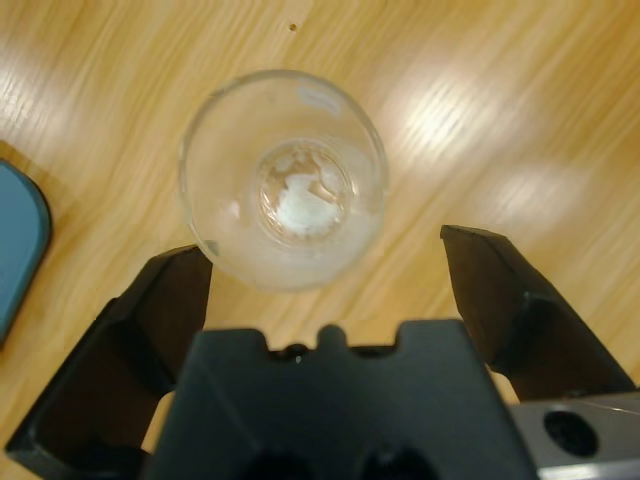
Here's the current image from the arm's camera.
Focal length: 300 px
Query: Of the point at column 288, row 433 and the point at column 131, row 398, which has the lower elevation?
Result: point at column 131, row 398
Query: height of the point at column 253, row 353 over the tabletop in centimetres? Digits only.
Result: 13.6
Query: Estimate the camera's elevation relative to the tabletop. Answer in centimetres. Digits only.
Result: 18.4
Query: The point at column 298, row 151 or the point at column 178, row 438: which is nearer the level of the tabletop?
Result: point at column 298, row 151
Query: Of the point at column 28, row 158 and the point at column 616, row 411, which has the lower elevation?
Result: point at column 28, row 158
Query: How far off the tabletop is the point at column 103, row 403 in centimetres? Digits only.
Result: 12.6
